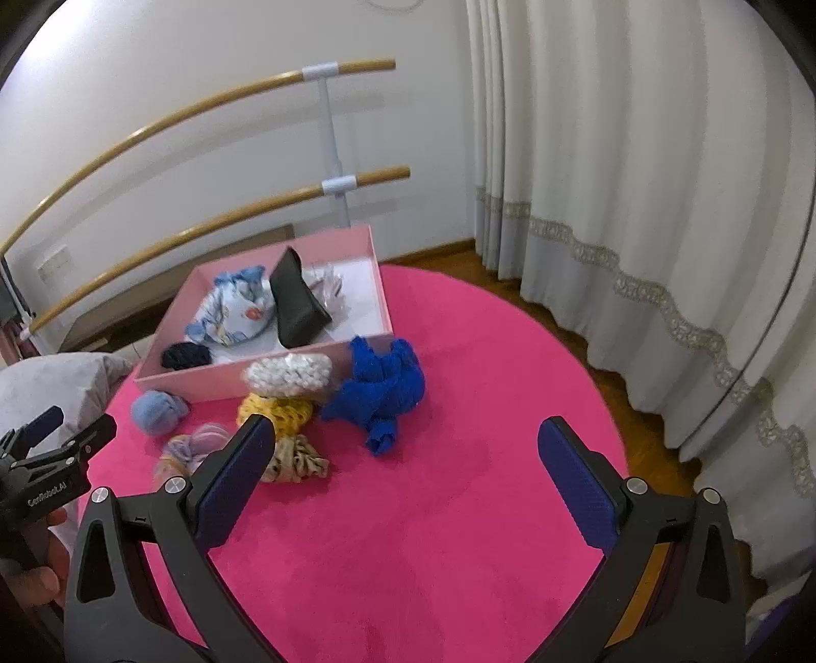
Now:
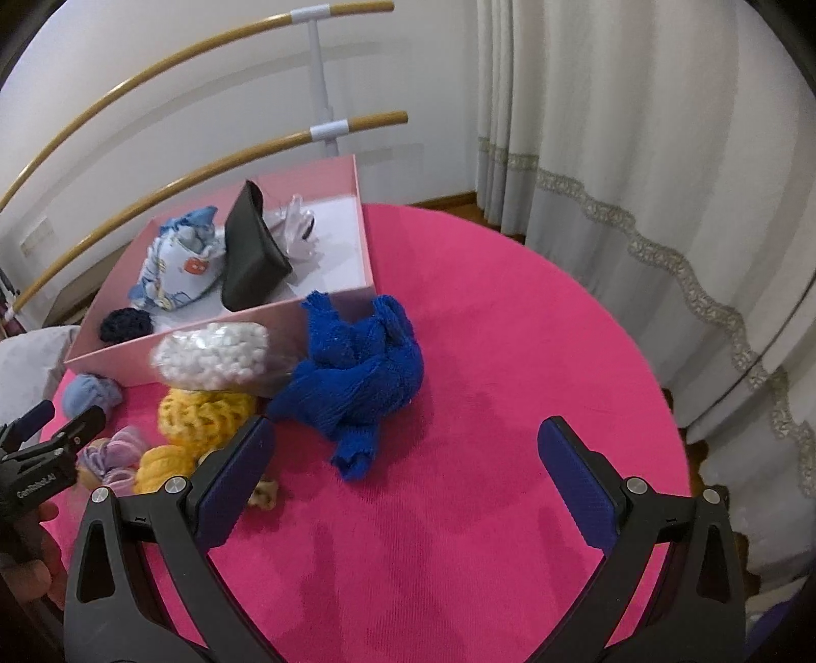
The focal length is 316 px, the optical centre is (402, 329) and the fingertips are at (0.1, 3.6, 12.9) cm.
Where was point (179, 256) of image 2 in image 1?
[241, 305]
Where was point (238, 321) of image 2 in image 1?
[307, 353]
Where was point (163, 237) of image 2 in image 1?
[222, 287]
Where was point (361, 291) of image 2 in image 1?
[385, 336]
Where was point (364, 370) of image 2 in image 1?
[388, 384]
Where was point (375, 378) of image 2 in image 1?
[395, 389]
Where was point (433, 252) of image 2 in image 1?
[432, 305]
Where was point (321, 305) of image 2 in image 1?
[361, 344]
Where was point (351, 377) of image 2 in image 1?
[380, 388]
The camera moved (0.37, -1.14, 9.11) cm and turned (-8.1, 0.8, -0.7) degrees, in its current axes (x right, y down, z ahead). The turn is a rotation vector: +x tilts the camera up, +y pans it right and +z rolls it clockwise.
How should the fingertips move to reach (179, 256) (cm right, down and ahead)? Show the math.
In image 1: (241, 305)
Lens distortion: too large to triangulate
Depth ≈ 19.7 cm
Right of the camera ≈ -17.5 cm
Down from the camera ≈ -5.7 cm
From the fingertips = (right, down, depth) - fingertips = (-17.5, -5.7, 19.7) - (0.1, 3.6, 12.9) = (-17.6, -9.3, 6.8) cm
Between the fingers? no
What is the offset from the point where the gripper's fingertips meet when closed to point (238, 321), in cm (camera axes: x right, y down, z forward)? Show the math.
In image 1: (307, 353)
Lens distortion: too large to triangulate
Depth ≈ 15.7 cm
Right of the camera ≈ -9.0 cm
Down from the camera ≈ -0.4 cm
From the fingertips = (right, down, depth) - fingertips = (-9.0, -0.4, 15.7) - (0.1, 3.6, 12.9) = (-9.1, -4.0, 2.8) cm
Between the fingers? no
